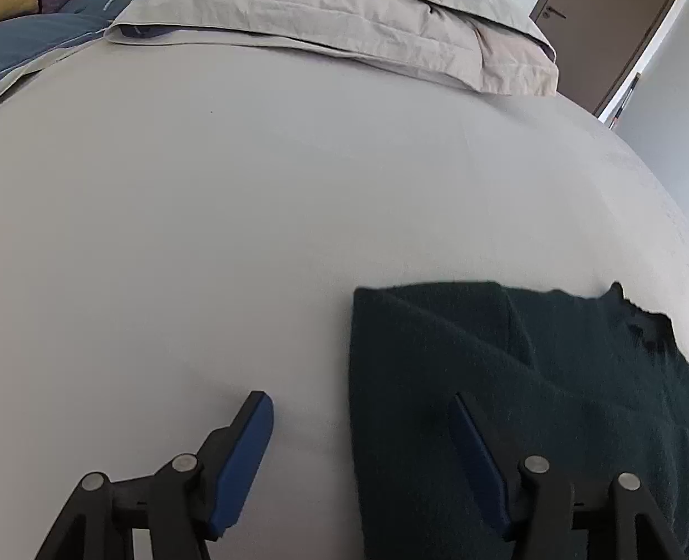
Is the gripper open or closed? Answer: The gripper is open.
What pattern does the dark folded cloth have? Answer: plain, no pattern
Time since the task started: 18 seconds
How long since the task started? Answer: 18 seconds
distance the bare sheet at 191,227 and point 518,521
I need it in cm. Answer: approximately 19.4 cm
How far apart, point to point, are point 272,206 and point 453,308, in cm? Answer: approximately 12.0 cm
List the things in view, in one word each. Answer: gripper, garment, sheet, blanket, door, wall
